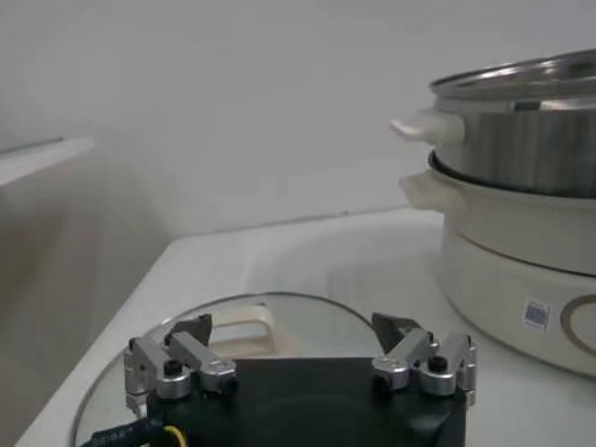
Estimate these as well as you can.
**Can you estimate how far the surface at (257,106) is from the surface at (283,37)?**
Just about 11.2cm.

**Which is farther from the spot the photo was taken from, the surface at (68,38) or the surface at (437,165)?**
Farther: the surface at (68,38)

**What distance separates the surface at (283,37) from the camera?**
I'd estimate 61.9cm.

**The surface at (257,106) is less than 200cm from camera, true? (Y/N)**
Y.

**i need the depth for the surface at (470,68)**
The camera is 63.4cm from the surface at (470,68).

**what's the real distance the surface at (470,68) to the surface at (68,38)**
Approximately 64.1cm.

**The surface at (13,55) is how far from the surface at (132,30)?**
Approximately 21.1cm.

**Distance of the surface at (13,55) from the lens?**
Maybe 62.9cm.

